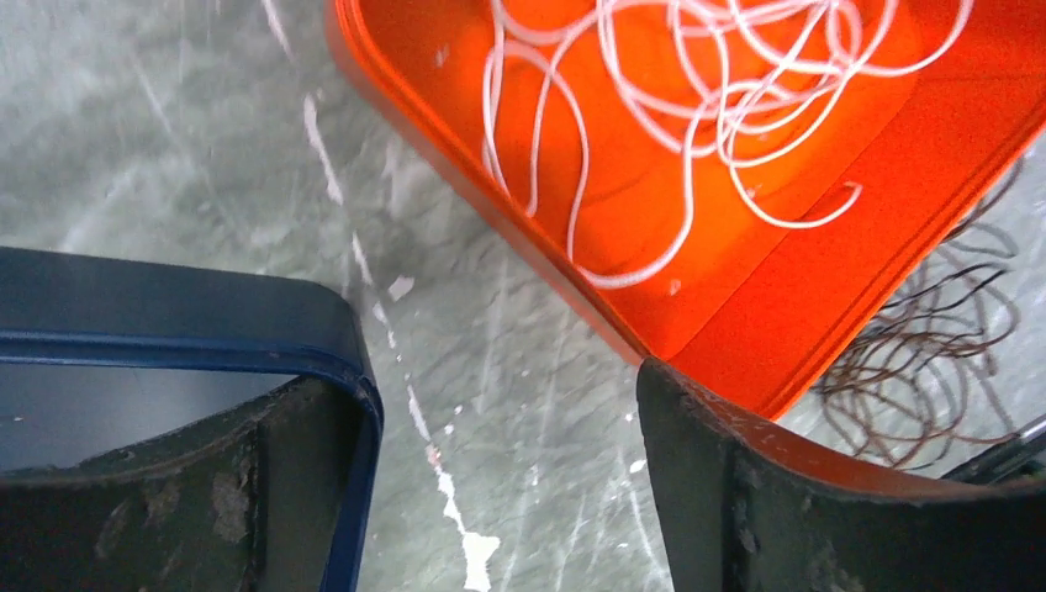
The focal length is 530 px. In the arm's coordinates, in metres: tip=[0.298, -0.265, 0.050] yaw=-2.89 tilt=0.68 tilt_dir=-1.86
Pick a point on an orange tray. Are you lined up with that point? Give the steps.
Orange tray: at (924, 135)
Going straight down, the gripper lands at: (457, 313)
Gap right in the picture ~ 0.188 m
Gap up in the picture ~ 0.061 m
Picture right, in the arm's axes = (cos(yaw), sin(yaw)) = (cos(-2.89), sin(-2.89)) = (-0.969, -0.249)
Picture up, in the arm's axes = (-sin(yaw), cos(yaw)) = (0.249, -0.969)
Move = gap right * picture right + gap up * picture up = 0.188 * (-0.969, -0.249) + 0.061 * (0.249, -0.969) = (-0.167, -0.106) m
New position = tip + move = (0.298, -0.265) + (-0.167, -0.106) = (0.131, -0.371) m
Length of the move = sqrt((-0.167)**2 + (-0.106)**2) = 0.198 m
Lined up (within 0.02 m)? 0.198 >= 0.02, so no
